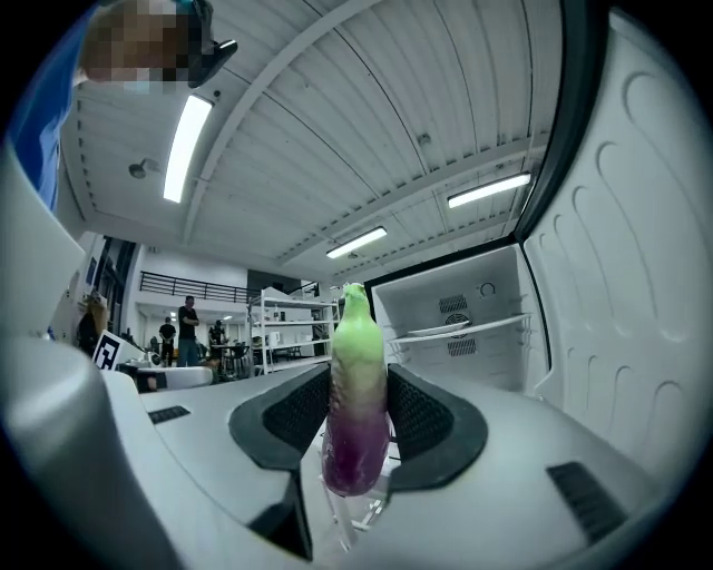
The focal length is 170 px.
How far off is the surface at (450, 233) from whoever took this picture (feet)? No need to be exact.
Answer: About 11 feet.
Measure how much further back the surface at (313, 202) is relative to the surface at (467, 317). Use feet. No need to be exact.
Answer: About 6 feet.
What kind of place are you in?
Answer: A large indoor workshop or lab
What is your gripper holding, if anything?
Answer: It is holding an eggplant-like vegetable that is green at the top and purple at the bottom.
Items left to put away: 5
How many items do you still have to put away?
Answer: 5 items
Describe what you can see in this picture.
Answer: A gripper with dark jaws holds a green and purple vegetable in front of an open white fridge, with shelves, people and ceiling lights in the large room behind.
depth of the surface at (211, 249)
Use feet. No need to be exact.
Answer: About 8 feet.
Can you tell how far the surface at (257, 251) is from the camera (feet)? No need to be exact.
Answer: About 10 feet.
